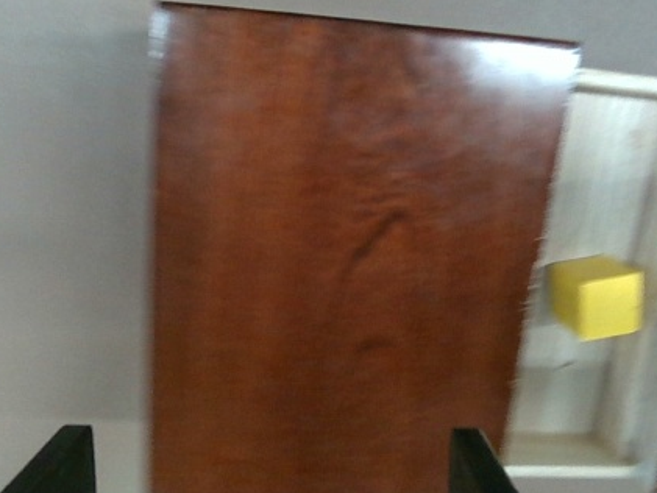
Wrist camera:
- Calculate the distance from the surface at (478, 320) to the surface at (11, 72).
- 46.2 centimetres.
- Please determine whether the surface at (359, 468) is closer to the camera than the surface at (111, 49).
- Yes.
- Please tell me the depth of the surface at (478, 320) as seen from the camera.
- 41.4 centimetres.
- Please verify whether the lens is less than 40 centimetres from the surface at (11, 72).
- No.
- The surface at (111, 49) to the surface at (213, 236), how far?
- 26.9 centimetres.
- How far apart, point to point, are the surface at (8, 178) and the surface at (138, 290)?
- 16.3 centimetres.
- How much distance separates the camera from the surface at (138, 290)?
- 60.7 centimetres.
